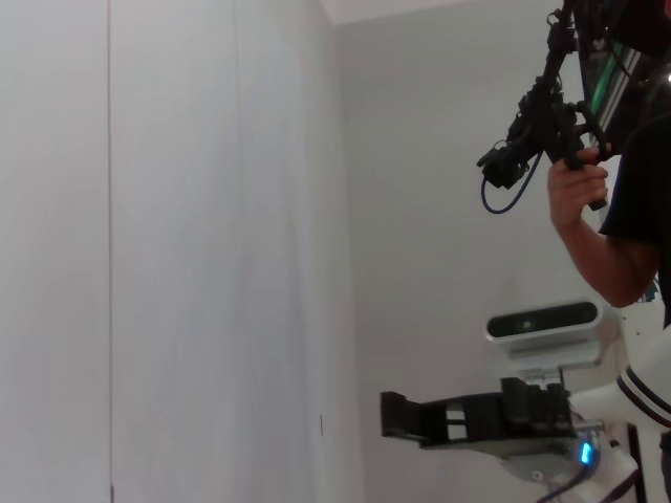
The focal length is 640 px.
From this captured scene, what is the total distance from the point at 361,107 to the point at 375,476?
0.979 m

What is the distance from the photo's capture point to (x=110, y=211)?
0.701 m

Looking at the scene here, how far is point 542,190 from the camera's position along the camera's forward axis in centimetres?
162.8

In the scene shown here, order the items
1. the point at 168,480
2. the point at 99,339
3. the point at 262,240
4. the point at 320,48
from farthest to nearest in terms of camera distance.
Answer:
the point at 320,48
the point at 262,240
the point at 168,480
the point at 99,339

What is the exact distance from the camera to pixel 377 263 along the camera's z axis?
1689 mm

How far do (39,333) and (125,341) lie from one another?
131 millimetres

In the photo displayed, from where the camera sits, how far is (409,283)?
1.663 m

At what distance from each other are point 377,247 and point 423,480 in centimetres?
59.6

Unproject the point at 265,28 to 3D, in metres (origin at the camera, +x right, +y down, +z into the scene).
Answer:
(-0.119, -0.429, 1.217)

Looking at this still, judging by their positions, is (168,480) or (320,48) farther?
(320,48)

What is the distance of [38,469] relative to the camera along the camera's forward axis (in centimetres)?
57.7

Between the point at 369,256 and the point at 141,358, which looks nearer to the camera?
the point at 141,358

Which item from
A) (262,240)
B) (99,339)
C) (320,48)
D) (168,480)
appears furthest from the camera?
(320,48)

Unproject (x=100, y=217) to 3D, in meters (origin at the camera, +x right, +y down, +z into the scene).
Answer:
(-0.243, -0.040, 0.684)

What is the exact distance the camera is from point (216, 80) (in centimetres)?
98.5

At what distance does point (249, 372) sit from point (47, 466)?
449 millimetres

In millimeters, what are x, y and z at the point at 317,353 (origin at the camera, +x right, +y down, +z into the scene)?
(-24, 210, 1353)

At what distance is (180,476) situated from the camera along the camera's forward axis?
0.805 metres

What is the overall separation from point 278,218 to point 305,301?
8.00 inches

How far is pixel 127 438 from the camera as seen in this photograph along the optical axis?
70.3cm

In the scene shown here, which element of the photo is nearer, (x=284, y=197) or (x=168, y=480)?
(x=168, y=480)

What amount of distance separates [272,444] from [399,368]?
61.6 centimetres

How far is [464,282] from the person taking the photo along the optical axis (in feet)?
5.356
